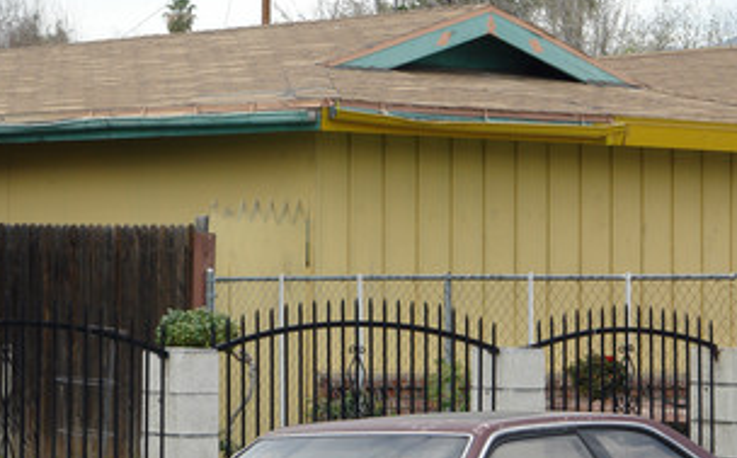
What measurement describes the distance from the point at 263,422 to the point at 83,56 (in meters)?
7.46

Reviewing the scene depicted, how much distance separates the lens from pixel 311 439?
831 centimetres

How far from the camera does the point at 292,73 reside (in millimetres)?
18027

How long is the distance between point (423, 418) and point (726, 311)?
11738 millimetres

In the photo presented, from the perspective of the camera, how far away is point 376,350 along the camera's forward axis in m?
17.0

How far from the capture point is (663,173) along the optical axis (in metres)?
19.3

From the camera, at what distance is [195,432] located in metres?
12.0

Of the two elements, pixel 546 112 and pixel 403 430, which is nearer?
pixel 403 430

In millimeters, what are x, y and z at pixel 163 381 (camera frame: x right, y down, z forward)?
(-1218, 908, 12186)

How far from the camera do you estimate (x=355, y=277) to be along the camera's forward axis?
15856 millimetres

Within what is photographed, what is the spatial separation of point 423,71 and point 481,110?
2.53m

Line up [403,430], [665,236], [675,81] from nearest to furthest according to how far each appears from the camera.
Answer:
[403,430] < [665,236] < [675,81]

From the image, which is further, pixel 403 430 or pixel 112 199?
pixel 112 199

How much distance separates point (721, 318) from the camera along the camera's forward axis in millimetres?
19594

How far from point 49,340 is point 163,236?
1.67 meters

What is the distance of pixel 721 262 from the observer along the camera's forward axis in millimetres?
19761

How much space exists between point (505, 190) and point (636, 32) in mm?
38261

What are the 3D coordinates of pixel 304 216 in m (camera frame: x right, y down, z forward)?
(-0.52, -0.10, 16.62)

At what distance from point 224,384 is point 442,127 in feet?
8.94

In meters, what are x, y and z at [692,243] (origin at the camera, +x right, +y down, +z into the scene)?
(3.08, 0.14, 19.52)

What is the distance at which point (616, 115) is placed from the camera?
17.9 m

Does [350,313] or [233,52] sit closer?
[350,313]

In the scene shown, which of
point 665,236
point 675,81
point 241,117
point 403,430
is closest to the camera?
point 403,430
